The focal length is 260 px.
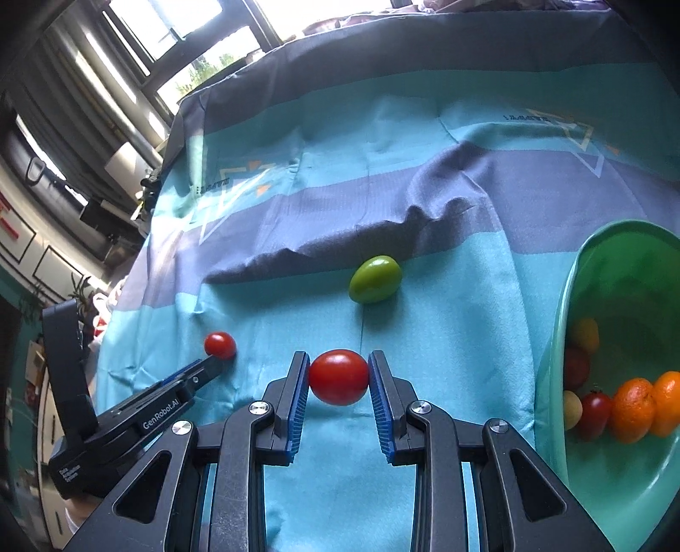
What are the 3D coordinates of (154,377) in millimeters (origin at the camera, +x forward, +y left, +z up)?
(263, 236, -110)

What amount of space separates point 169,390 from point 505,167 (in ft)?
1.215

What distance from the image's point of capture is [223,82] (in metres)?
0.413

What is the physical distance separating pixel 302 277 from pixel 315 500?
0.632 feet

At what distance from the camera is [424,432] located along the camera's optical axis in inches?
2.76

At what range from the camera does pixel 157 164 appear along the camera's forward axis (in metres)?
0.897

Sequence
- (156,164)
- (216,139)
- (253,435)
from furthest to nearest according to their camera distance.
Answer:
(156,164) > (216,139) > (253,435)

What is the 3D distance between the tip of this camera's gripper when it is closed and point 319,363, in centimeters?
2.1

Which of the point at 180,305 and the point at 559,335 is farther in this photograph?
the point at 180,305

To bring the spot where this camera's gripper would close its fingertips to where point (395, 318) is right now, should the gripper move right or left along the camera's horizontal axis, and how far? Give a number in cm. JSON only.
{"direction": "right", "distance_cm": 4.3}

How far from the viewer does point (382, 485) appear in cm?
13.6

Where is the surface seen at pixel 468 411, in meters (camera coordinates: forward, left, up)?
(0.141, -0.083, -0.077)

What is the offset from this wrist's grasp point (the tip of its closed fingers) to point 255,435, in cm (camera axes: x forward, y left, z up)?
(-6.2, 2.6, -0.7)

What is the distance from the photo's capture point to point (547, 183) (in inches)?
7.93

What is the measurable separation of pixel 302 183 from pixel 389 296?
0.228 metres

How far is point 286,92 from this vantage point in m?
0.394

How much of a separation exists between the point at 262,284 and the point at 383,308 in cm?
12.3

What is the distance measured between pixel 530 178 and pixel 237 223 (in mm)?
394

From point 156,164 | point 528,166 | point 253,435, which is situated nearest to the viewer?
point 253,435

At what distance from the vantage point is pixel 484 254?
0.165 metres

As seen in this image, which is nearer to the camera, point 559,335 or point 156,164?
point 559,335

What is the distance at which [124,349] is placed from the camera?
322 millimetres

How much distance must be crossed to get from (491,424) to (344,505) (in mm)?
133

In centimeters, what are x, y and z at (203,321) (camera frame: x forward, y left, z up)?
(25.0, 14.3, -3.1)

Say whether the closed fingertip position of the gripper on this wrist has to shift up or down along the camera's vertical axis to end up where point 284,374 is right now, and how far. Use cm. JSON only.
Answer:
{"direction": "down", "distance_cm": 3.3}

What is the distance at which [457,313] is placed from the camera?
0.176m

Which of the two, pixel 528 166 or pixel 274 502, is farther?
pixel 528 166
